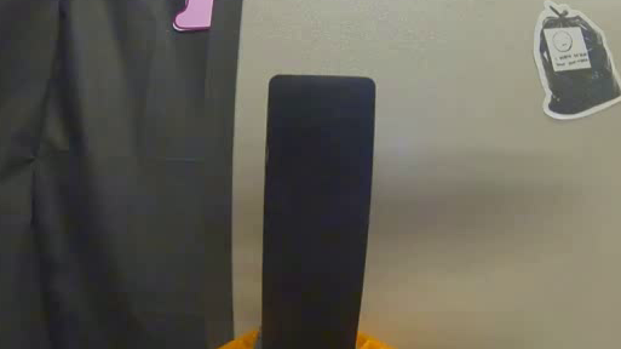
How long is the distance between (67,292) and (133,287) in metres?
0.21

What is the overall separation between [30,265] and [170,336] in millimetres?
423

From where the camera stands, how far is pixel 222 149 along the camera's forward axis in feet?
0.46

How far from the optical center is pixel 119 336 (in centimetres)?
85.4

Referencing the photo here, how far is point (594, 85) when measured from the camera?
0.388 ft

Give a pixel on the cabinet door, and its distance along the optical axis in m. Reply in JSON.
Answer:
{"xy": [496, 15], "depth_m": 0.123}

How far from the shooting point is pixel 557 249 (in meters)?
0.13

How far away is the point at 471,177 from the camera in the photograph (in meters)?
0.13

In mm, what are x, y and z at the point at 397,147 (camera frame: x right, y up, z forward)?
(30, 11, 133)

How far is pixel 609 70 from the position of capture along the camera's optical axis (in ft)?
0.38

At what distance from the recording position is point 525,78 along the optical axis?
0.12m

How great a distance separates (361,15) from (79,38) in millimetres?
1104

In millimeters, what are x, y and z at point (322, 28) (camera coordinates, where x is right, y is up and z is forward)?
(4, 60, 133)

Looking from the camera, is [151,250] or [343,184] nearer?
[343,184]

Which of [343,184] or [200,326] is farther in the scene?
[200,326]

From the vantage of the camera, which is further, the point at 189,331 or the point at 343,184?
the point at 189,331

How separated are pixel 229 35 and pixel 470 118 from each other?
0.09m

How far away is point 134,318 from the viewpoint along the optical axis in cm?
85.9
